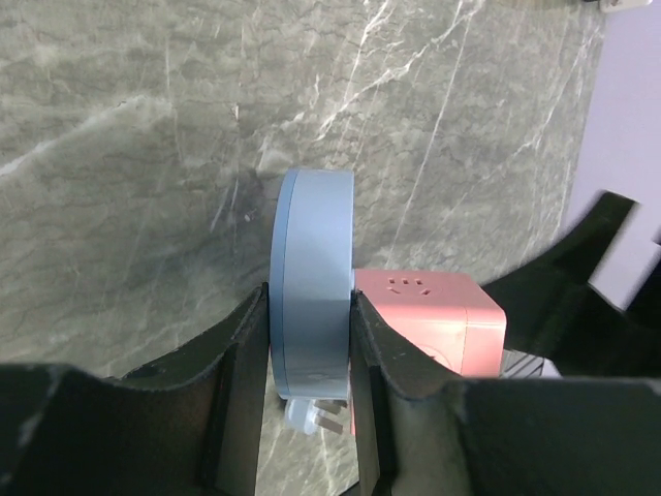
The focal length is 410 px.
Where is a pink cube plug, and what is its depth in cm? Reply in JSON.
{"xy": [429, 315], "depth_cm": 15.5}
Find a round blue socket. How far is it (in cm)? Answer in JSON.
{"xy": [310, 279], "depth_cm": 13.4}
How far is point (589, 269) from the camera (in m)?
0.216
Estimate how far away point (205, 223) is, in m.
0.208
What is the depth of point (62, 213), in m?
0.163
